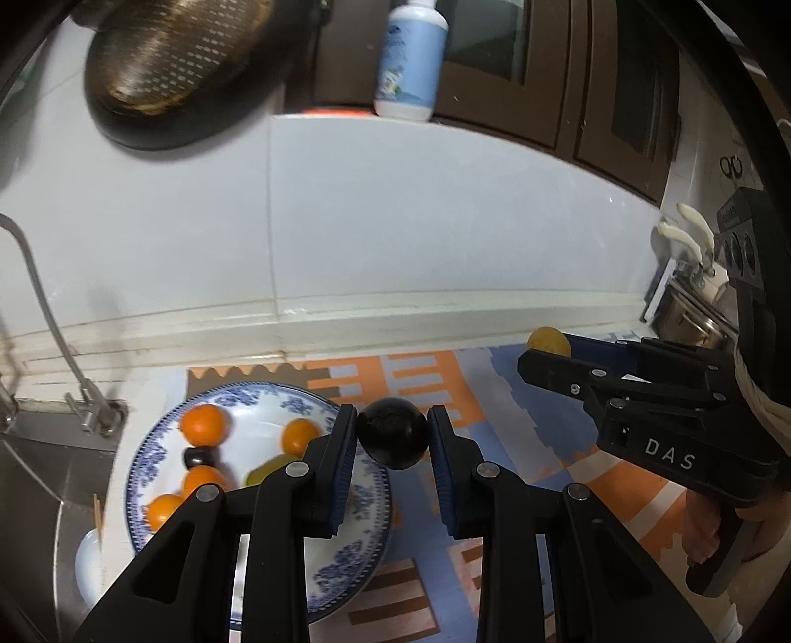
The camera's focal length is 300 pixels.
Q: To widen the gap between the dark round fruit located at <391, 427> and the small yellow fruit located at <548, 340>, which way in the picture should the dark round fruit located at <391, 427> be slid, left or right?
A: Left
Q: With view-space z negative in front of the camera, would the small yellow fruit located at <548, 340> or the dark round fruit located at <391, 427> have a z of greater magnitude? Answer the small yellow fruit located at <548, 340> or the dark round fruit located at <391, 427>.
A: The small yellow fruit
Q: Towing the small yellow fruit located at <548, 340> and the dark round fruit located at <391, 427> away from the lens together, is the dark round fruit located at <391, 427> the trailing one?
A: Yes
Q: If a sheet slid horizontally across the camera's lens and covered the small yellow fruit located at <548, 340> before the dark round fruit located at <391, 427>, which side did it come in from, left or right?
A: Right
